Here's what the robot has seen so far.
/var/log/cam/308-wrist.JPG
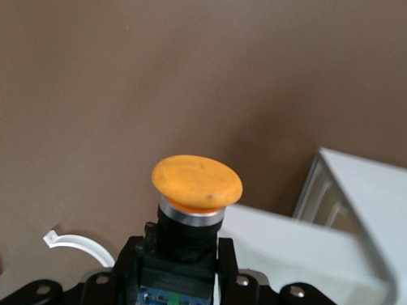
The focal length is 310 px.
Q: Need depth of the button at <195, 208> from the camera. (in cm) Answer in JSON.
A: {"estimate_cm": 12.6}
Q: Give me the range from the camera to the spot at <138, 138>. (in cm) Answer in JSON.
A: {"estimate_cm": 50.4}
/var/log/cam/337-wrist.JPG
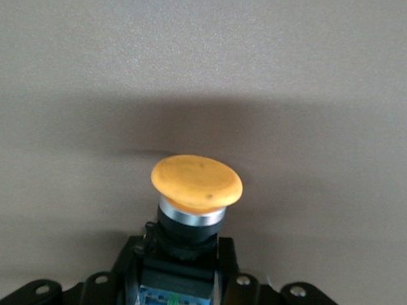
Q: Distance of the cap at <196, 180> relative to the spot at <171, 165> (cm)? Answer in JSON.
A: {"estimate_cm": 1.4}
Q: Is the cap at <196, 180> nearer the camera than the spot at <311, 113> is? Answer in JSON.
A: {"estimate": true}
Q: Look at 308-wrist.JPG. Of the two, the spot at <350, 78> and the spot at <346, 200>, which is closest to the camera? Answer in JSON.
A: {"estimate": "spot at <346, 200>"}
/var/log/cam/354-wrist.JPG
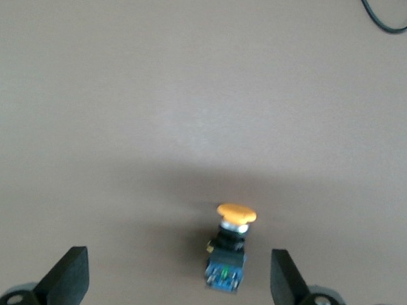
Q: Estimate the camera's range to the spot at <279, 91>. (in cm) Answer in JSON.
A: {"estimate_cm": 32.7}
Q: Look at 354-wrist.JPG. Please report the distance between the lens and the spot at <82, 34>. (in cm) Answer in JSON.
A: {"estimate_cm": 33.6}
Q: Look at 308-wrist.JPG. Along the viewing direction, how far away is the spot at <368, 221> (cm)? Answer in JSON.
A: {"estimate_cm": 29.8}
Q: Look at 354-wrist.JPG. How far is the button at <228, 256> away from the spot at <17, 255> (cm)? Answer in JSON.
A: {"estimate_cm": 23.2}
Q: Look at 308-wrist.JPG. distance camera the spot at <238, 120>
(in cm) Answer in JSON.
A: {"estimate_cm": 47.2}
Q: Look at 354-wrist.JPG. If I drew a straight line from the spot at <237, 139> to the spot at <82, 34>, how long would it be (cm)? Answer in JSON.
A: {"estimate_cm": 20.4}
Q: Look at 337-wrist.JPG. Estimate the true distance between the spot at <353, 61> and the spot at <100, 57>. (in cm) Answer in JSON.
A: {"estimate_cm": 12.3}
